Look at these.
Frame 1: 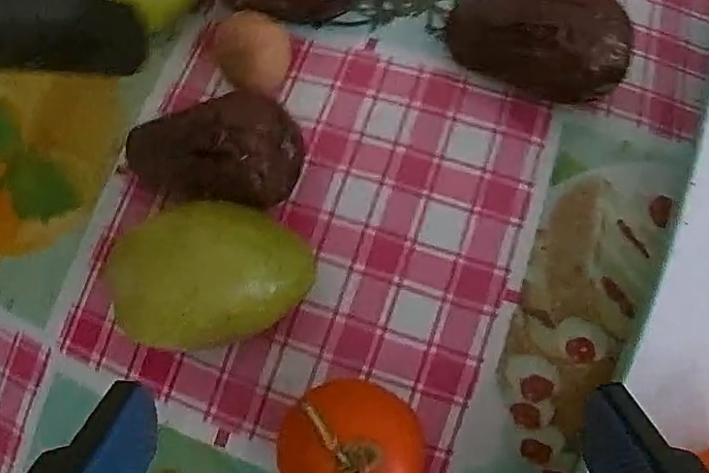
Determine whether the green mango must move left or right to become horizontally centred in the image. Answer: right
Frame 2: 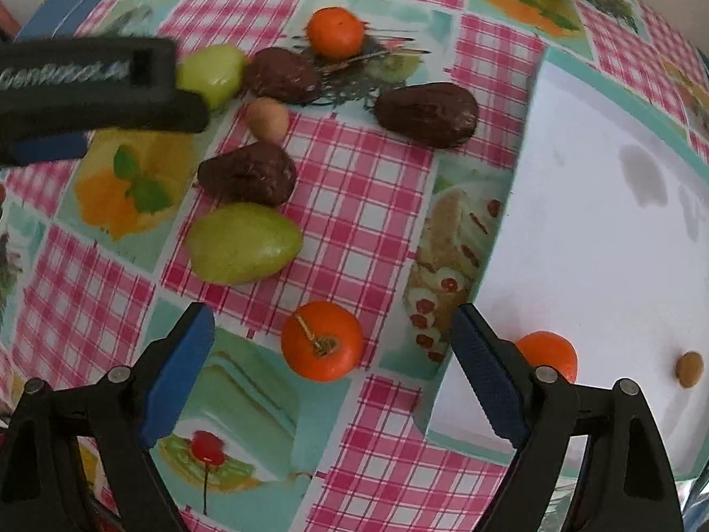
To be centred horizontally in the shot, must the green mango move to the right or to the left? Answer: right
